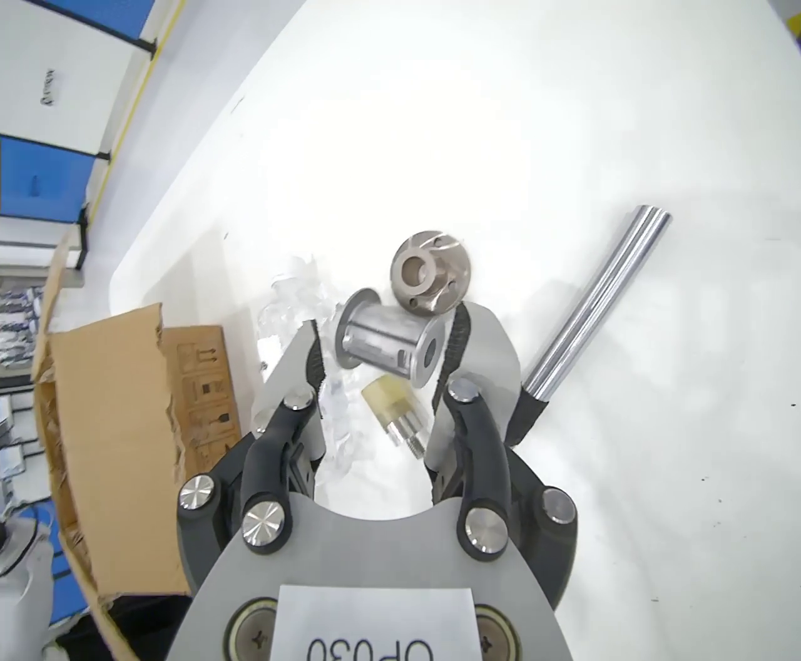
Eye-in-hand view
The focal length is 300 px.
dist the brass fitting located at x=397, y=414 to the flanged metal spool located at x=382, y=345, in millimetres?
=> roughly 59 mm
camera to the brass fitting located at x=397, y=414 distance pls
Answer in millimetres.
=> roughly 202 mm
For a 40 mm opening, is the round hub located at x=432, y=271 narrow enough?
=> no
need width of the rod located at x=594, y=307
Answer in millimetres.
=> roughly 15 mm
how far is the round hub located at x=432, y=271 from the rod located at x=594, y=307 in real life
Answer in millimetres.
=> roughly 87 mm
